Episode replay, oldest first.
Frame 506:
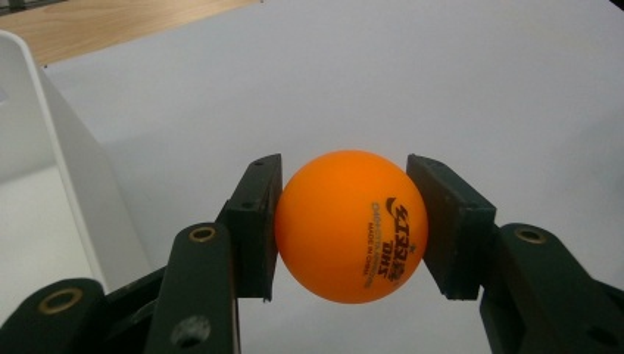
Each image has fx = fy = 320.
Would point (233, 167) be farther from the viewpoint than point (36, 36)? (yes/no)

No

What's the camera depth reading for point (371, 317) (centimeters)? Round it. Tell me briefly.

I'd estimate 21 centimetres.

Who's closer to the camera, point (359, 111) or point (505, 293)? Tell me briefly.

Point (505, 293), by the look of it.

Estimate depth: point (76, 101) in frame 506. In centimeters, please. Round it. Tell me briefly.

That's 26 centimetres.

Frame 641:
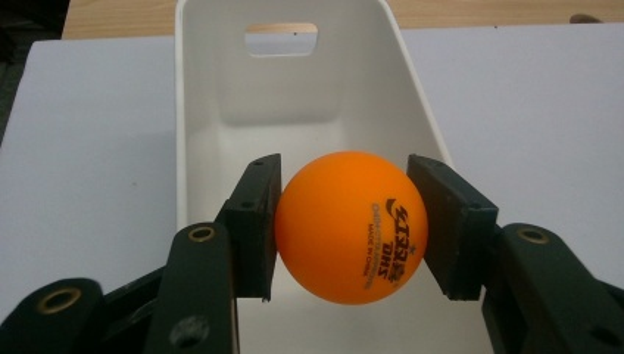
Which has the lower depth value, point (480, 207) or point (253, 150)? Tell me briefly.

That's point (480, 207).

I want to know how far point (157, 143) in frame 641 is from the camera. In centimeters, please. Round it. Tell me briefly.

It's 22 centimetres away.

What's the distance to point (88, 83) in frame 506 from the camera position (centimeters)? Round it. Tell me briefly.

That's 26 centimetres.

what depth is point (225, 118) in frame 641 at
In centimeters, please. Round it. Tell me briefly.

The depth is 22 centimetres.

